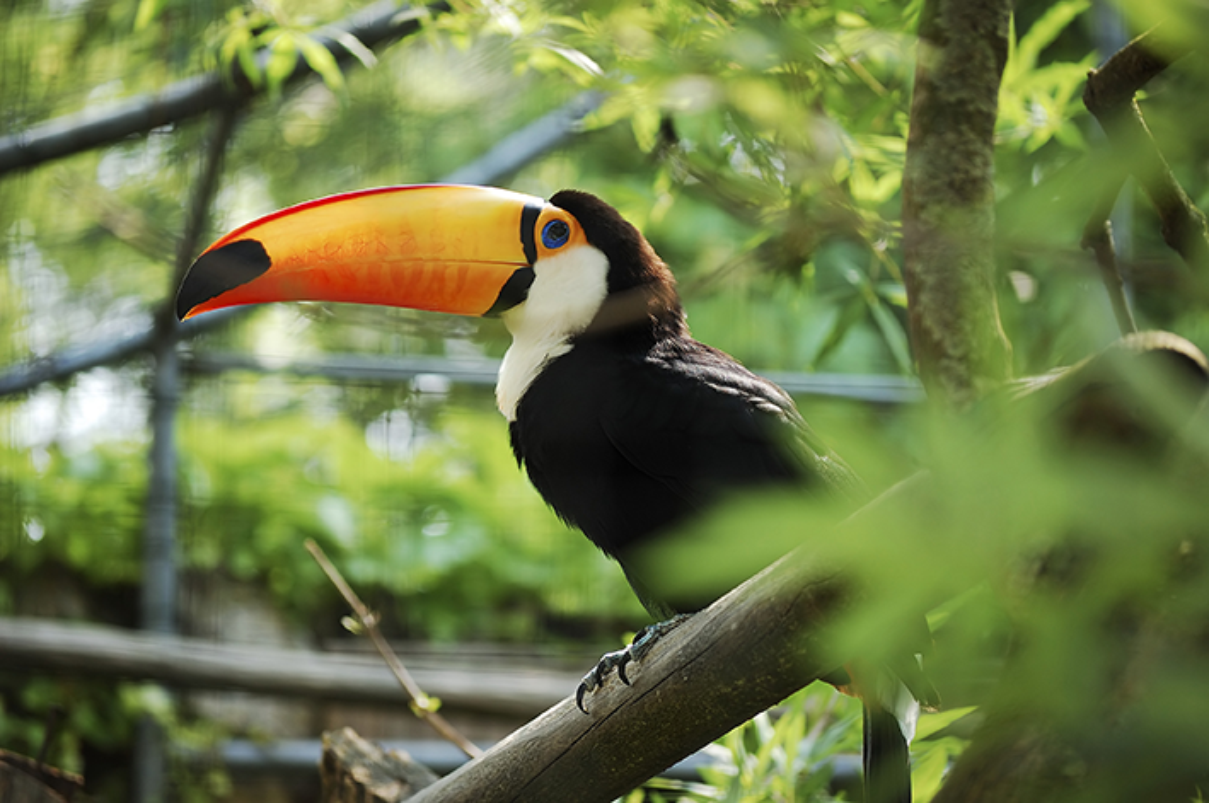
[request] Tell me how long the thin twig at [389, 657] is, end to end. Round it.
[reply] roughly 0.15 m
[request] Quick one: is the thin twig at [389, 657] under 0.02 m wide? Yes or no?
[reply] yes
